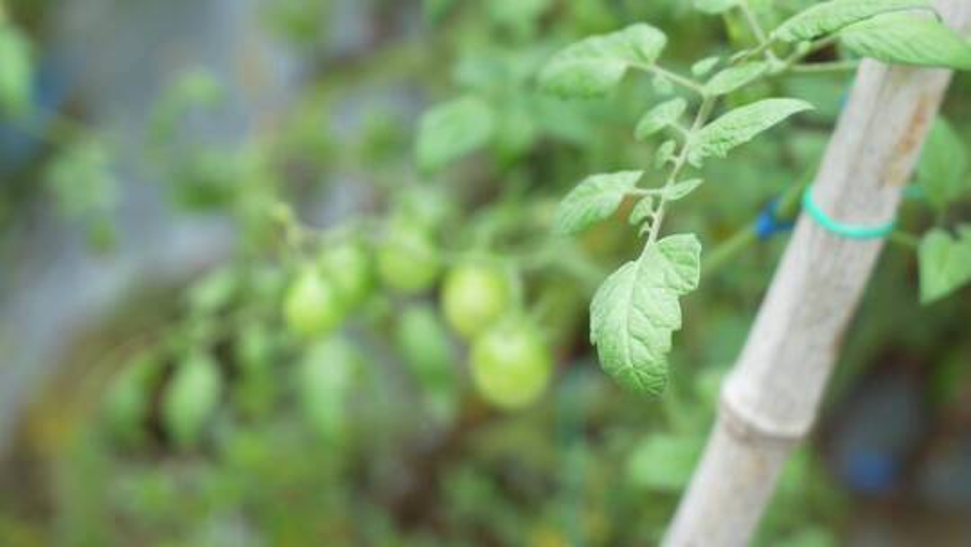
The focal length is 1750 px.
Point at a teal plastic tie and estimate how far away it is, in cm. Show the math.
Location: (840, 225)
Endpoints: (802, 206), (885, 236)
Apparent span = √((885 - 802)² + (236 - 206)²) = 88 px
Actual span ≈ 2.4 cm
Distance from the camera = focal length · actual span / apparent span = 1750 · 2.4 / 88 = 47.7 cm
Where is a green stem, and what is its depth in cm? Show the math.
Location: (680, 164)
Endpoints: (648, 243), (709, 98)
Apparent span = √((709 - 648)² + (243 - 98)²) = 157 px
Actual span ≈ 4.1 cm
Distance from the camera = focal length · actual span / apparent span = 1750 · 4.1 / 157 = 45.7 cm
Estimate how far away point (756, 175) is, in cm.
63.0
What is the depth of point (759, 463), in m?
0.521
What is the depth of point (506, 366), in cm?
62.7
